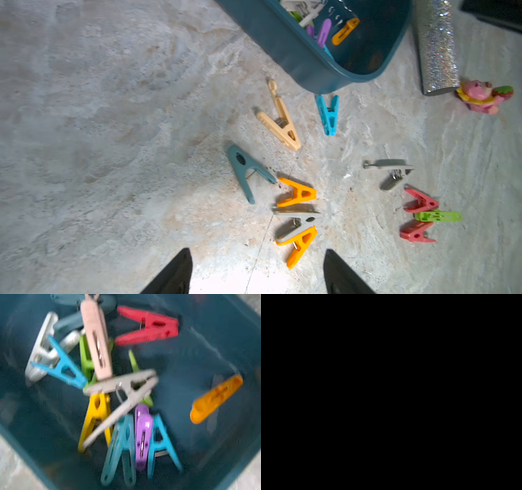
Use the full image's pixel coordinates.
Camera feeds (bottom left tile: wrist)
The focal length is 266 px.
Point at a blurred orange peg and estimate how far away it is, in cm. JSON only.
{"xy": [216, 399], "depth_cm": 21.1}
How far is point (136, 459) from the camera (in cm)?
22.0
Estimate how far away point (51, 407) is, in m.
0.239
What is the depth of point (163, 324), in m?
0.225
